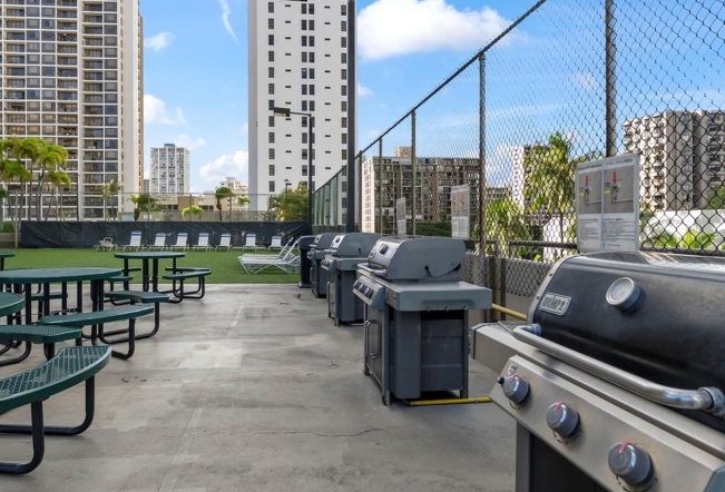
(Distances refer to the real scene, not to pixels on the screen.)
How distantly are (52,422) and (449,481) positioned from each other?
8.86 ft

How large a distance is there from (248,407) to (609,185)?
9.55 ft

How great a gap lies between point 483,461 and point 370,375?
1952mm

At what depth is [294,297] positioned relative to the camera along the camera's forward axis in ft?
35.4

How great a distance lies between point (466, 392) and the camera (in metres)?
4.52

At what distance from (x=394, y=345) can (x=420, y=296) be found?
20.5 inches

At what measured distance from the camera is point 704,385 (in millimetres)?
1149

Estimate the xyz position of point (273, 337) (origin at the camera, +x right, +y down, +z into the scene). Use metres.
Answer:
(-1.12, 1.15, 6.87)

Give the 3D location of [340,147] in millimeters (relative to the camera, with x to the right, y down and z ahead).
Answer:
(-3105, -13400, 74552)

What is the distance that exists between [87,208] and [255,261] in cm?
2009

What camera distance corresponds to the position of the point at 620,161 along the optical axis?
9.64ft

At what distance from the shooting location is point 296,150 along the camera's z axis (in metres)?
73.3

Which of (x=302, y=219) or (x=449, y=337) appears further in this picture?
(x=302, y=219)

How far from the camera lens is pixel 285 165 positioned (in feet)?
239

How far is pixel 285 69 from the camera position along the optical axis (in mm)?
72086

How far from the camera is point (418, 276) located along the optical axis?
431 cm

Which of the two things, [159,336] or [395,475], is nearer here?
[395,475]

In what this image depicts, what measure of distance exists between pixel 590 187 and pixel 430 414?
201 cm

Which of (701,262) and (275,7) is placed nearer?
(701,262)

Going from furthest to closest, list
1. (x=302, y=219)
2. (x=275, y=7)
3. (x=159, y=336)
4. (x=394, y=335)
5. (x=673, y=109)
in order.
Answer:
(x=275, y=7)
(x=302, y=219)
(x=159, y=336)
(x=394, y=335)
(x=673, y=109)

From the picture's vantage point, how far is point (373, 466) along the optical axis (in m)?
3.19

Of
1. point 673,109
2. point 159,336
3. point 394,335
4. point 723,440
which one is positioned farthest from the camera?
point 159,336

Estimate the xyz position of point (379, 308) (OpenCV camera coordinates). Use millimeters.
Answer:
(121, 479, 4253)
